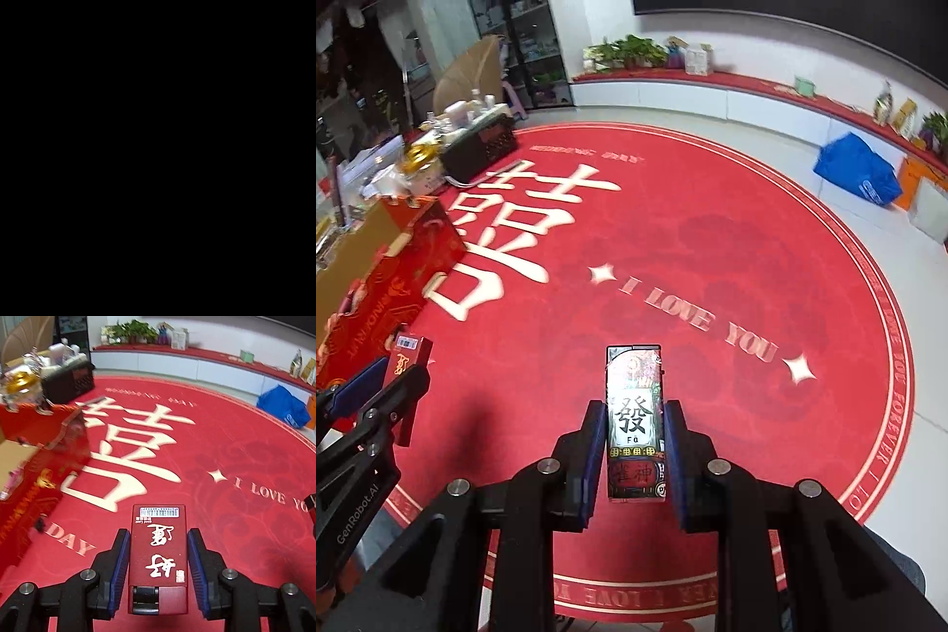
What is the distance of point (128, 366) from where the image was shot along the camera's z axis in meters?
1.778

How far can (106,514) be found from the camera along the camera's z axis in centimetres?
24.6

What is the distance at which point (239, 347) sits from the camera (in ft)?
4.969

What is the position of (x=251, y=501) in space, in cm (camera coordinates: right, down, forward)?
(13.0, 3.6, 26.5)

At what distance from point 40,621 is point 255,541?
0.233 meters

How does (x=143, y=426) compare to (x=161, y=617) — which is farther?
(x=143, y=426)

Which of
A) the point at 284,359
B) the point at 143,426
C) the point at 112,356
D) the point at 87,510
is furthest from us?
the point at 112,356

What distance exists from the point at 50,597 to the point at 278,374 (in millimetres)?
1800

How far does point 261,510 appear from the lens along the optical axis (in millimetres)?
253

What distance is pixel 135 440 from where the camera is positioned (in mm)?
355

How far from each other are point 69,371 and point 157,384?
0.821 ft

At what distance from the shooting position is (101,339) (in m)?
1.821

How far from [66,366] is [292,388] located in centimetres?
157.7

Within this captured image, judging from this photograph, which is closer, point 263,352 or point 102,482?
point 102,482

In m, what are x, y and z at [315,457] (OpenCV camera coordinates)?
(0.335, -0.038, 0.347)

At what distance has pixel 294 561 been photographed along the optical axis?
0.197 m

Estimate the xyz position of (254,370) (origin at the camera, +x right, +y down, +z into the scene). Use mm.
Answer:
(751, -818, 1352)

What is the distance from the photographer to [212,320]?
1434 millimetres

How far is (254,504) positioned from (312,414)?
151.3cm

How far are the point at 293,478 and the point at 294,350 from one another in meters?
1.745

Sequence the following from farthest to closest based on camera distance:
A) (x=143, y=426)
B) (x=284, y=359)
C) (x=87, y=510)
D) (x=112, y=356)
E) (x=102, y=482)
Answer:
(x=112, y=356) > (x=284, y=359) > (x=143, y=426) > (x=102, y=482) > (x=87, y=510)

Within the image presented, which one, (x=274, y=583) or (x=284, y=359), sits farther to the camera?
(x=284, y=359)

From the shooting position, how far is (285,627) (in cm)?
4.6
